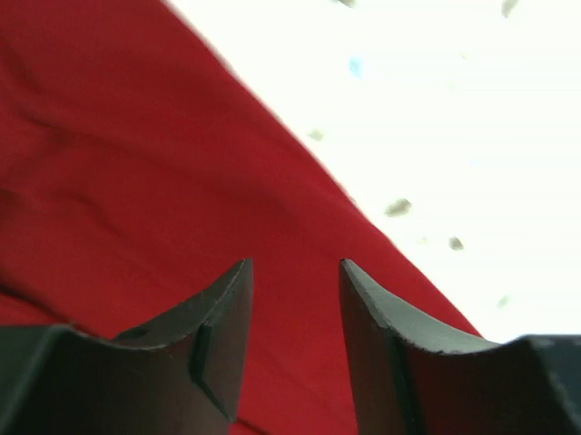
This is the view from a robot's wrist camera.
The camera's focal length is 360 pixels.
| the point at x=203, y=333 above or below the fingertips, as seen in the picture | below |
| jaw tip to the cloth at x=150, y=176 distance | 87 millimetres |
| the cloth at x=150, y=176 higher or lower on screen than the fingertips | higher |
